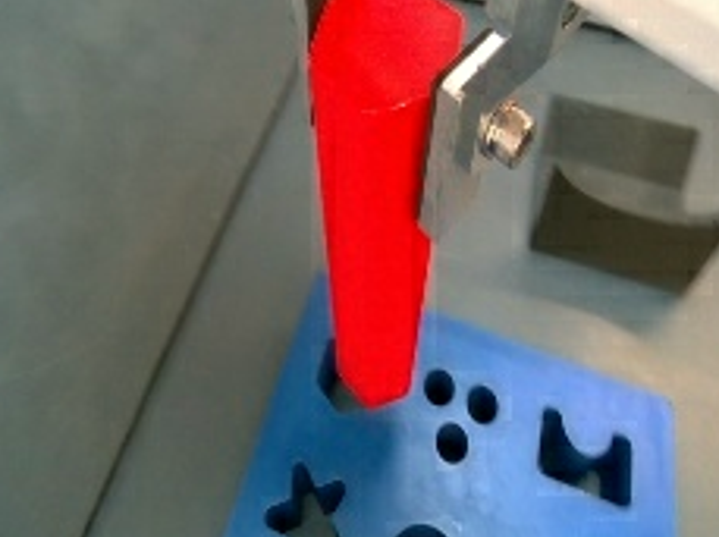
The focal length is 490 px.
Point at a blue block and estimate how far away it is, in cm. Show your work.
Position in the image: (541, 485)
Edges: (252, 463), (673, 463)
Size in pixels = 673 - 252 = 421 px
True size ≈ 24.0 cm
Depth = focal length · true size / size in pixels = 490 · 24.0 / 421 = 27.9 cm
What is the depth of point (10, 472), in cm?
28.8
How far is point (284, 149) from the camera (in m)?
0.462
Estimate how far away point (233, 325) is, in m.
0.383
